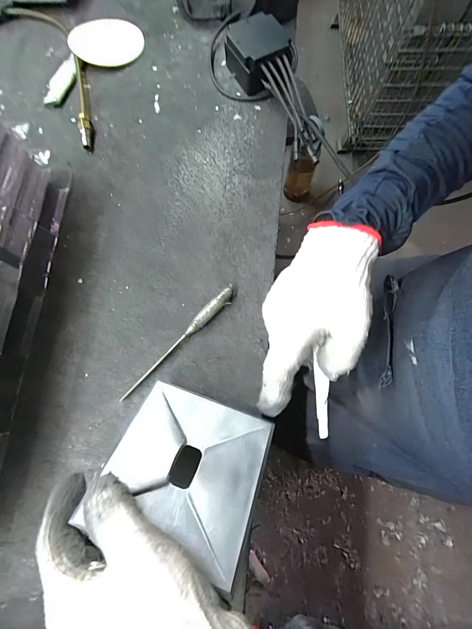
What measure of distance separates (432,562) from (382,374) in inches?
42.20

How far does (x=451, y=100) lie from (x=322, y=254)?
0.181 meters

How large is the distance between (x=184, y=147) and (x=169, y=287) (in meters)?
0.220

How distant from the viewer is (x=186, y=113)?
432 millimetres

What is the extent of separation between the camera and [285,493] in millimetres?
979

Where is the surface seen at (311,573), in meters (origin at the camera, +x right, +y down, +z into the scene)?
(0.247, 0.850, 0.913)

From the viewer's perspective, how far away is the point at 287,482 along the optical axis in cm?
98.9

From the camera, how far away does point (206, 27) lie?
0.489 m

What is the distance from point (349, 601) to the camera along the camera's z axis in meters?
0.895

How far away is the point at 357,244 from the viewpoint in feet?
0.786

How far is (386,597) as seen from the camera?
0.895 m

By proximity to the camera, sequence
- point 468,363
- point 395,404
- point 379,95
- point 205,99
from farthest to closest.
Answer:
point 379,95 → point 205,99 → point 395,404 → point 468,363

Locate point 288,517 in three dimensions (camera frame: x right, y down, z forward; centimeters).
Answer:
(17.9, 69.6, 95.6)

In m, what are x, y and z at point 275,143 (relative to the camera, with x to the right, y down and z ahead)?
(0.059, -0.257, 0.419)

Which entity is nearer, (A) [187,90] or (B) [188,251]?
(B) [188,251]

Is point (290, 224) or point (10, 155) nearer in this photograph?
point (10, 155)

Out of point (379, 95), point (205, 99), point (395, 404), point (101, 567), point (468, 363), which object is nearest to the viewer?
point (101, 567)

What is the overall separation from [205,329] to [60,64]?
508mm

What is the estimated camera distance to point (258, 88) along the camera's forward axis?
419 millimetres

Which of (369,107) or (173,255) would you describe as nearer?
(173,255)

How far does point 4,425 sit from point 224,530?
270mm

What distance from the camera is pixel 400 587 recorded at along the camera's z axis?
0.907 meters

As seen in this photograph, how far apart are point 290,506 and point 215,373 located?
2.965ft
